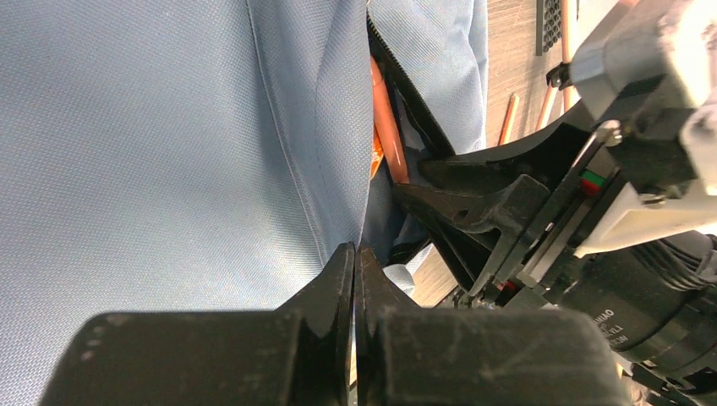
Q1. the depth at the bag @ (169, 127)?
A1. 14.3 centimetres.

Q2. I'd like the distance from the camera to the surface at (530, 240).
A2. 14.1 centimetres.

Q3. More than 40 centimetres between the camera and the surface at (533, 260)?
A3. No.

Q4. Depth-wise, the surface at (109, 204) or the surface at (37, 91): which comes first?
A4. The surface at (37, 91).

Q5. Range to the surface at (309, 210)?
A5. 18.5 centimetres.

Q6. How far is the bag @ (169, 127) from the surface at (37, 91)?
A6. 4.0 centimetres.

